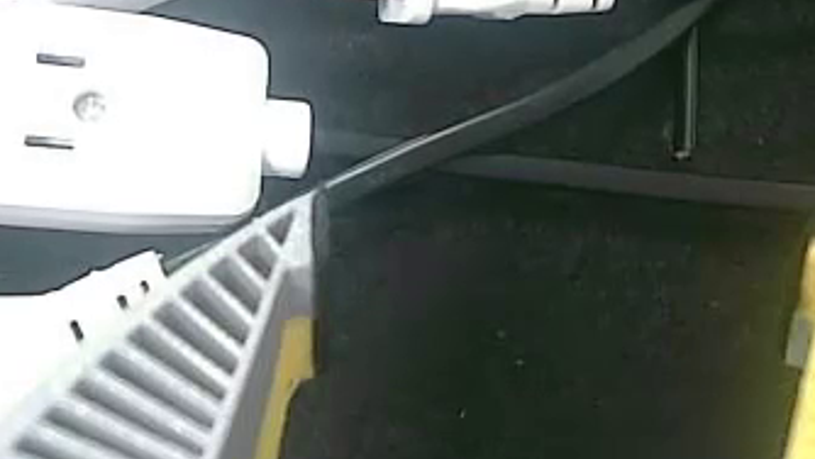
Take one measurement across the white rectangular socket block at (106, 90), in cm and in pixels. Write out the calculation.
Real size ≈ 3.1 cm
Opposite edges: (89, 229), (117, 13)
Apparent size = √((117 - 89)² + (229 - 13)²) = 218 px
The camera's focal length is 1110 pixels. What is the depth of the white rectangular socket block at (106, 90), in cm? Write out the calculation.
Distance from the camera = focal length · real size / apparent size = 1110 · 3.1 / 218 = 15.8 cm
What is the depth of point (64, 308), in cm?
15.4
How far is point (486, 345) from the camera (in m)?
0.175
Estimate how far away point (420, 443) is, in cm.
16.8
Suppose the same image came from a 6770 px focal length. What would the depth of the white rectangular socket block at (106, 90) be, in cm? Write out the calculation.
Distance from the camera = focal length · real size / apparent size = 6770 · 3.1 / 218 = 96.3 cm
